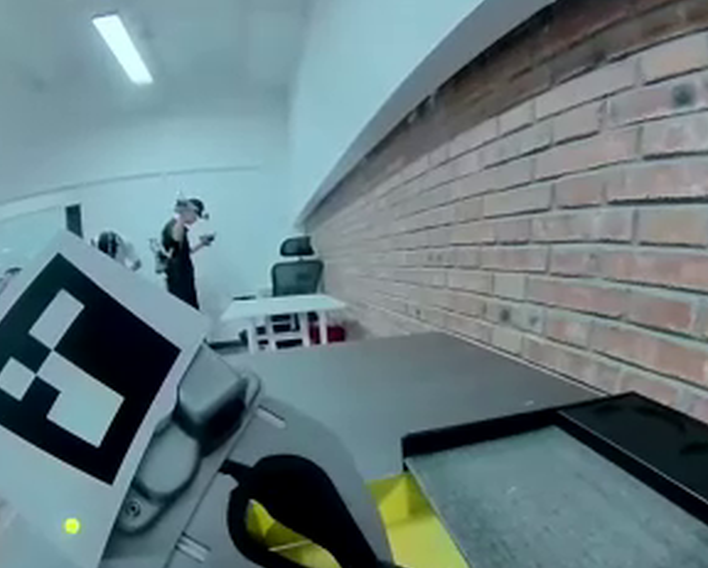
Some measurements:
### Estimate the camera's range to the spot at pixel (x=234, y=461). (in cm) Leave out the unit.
14.6

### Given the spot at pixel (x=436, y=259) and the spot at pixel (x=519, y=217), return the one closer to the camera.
spot at pixel (x=519, y=217)

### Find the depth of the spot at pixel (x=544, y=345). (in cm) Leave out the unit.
64.4

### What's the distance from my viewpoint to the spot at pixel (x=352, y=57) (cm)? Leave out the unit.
149.9

